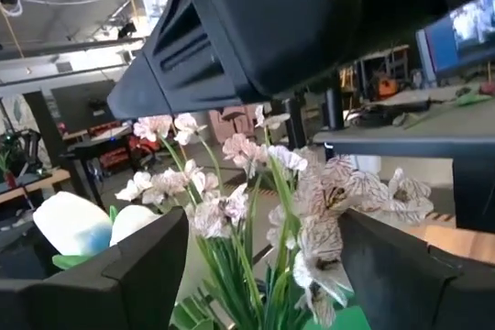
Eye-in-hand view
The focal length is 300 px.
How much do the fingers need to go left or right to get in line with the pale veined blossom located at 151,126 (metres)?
left: 0.09
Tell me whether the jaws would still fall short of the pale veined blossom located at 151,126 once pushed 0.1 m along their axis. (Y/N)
Y.
